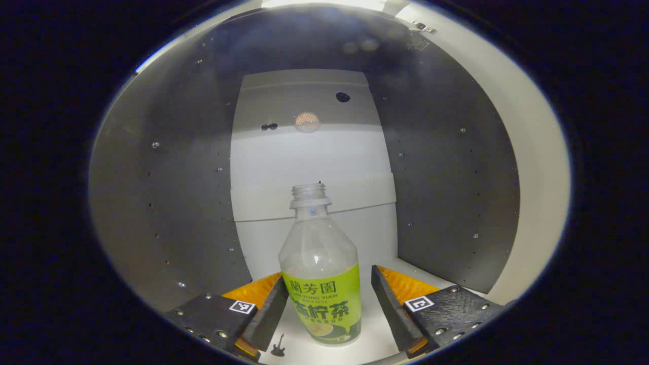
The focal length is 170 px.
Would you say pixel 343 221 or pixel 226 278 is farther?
pixel 343 221

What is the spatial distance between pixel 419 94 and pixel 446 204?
23.8cm

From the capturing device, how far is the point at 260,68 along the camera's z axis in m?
0.350

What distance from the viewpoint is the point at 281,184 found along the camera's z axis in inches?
13.99

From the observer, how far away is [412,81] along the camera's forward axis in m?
0.226

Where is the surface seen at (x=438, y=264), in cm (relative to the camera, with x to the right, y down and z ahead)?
(22.6, 17.7, 22.4)

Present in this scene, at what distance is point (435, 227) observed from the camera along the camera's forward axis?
0.248 m

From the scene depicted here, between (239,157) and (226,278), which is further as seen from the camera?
(239,157)

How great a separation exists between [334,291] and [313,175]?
11.68 inches

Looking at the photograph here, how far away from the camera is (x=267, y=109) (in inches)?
14.27

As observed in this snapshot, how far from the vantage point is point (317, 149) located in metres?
0.377

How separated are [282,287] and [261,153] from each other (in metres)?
0.327

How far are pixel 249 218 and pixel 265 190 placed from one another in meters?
0.083

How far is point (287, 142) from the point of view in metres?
0.366

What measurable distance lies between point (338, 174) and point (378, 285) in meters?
0.300

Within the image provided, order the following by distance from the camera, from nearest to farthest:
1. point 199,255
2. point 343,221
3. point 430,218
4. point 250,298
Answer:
point 250,298 < point 199,255 < point 430,218 < point 343,221

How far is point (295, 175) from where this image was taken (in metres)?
0.362

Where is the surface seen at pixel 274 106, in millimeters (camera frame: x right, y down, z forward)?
(-131, -234, 366)

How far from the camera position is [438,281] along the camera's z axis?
0.685ft

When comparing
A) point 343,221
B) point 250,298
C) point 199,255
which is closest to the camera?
point 250,298

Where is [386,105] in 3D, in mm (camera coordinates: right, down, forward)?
(160, -235, 350)

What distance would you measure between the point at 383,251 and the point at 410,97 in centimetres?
42.7

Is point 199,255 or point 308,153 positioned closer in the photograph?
point 199,255
